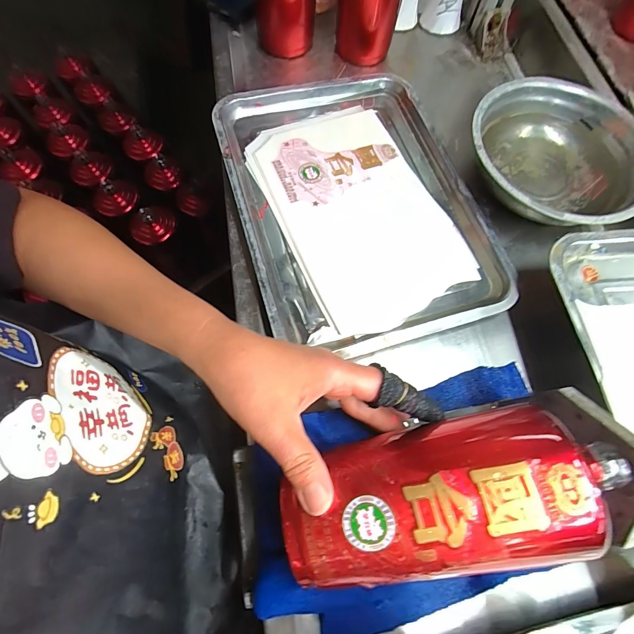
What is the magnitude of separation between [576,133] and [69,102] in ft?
3.198

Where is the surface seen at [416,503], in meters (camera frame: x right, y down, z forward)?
(0.053, 0.099, 0.182)

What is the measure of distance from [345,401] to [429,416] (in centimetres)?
5.7

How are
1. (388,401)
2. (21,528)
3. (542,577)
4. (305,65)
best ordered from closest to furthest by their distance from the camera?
(21,528)
(388,401)
(542,577)
(305,65)

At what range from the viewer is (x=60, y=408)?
0.634 ft

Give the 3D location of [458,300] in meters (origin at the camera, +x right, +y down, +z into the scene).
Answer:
(0.146, -0.017, 0.352)

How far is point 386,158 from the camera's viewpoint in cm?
41.5

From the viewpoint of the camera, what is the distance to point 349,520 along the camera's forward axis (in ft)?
0.614

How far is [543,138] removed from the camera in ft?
1.400

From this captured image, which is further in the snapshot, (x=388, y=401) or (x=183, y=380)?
(x=183, y=380)

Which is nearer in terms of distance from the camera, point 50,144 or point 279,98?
point 279,98

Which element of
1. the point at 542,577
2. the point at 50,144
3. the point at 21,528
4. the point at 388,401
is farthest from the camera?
the point at 50,144

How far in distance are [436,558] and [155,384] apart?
0.915 feet

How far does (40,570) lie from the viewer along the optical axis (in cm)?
15.8

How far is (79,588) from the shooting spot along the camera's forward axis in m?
0.166

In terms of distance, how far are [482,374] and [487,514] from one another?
0.181 m

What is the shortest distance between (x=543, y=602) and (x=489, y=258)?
12.23 inches

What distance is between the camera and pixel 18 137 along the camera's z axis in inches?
29.45

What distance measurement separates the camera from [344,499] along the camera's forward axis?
0.192 meters

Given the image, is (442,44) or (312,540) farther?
(442,44)

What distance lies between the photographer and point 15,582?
0.148 m

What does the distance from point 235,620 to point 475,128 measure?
55.0 cm

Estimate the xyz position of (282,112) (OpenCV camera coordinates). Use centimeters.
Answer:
(-4.3, -26.1, 43.5)
